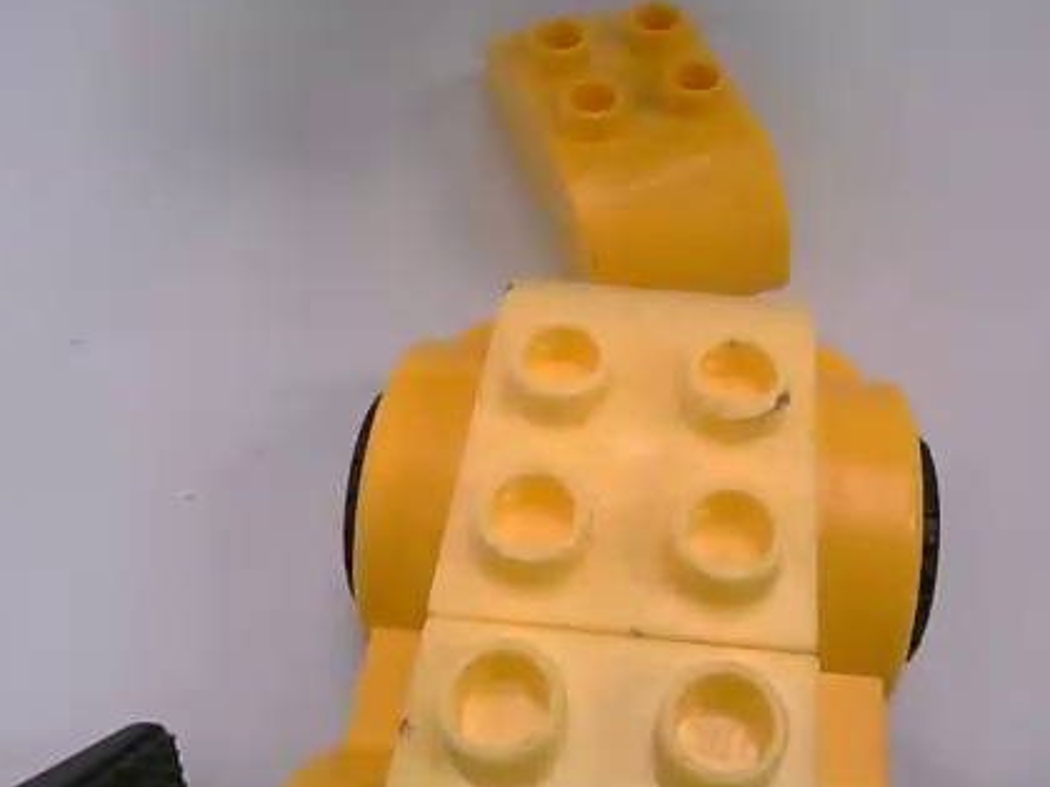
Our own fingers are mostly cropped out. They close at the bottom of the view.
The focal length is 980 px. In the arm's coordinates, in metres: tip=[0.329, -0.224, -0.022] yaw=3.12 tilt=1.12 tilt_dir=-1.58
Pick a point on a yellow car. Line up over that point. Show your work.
Yellow car: pixel (618, 588)
Going straight down, the gripper lands at: (656, 773)
Offset right in the picture ≈ -0.002 m
Offset up in the picture ≈ 0.007 m
Picture right, in the arm's axes = (cos(yaw), sin(yaw)) = (cos(3.12), sin(3.12)) = (-1.000, 0.022)
Picture up, in the arm's axes = (-sin(yaw), cos(yaw)) = (-0.022, -1.000)
Move = offset right × picture right + offset up × picture up = -0.002 × (-1.000, 0.022) + 0.007 × (-0.022, -1.000) = (0.002, -0.007) m
Target = tip + move = (0.329, -0.224) + (0.002, -0.007) = (0.331, -0.231) m
Distance to move = √(0.002² + (-0.007)²) = 0.007 m
Lined up already (within 0.02 m)? 0.007 < 0.02, so yes
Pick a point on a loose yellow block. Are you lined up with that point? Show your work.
Loose yellow block: pixel (681, 213)
Going straight down, the gripper lands at: (656, 773)
Offset right in the picture ≈ 0.004 m
Offset up in the picture ≈ 0.076 m
Picture right, in the arm's axes = (cos(yaw), sin(yaw)) = (cos(3.12), sin(3.12)) = (-1.000, 0.022)
Picture up, in the arm's axes = (-sin(yaw), cos(yaw)) = (-0.022, -1.000)
Move = offset right × picture right + offset up × picture up = 0.004 × (-1.000, 0.022) + 0.076 × (-0.022, -1.000) = (-0.006, -0.076) m
Target = tip + move = (0.329, -0.224) + (-0.006, -0.076) = (0.323, -0.300) m
Distance to move = √((-0.006)² + (-0.076)²) = 0.076 m
Lined up (within 0.02 m)? 0.076 ≥ 0.02, so no
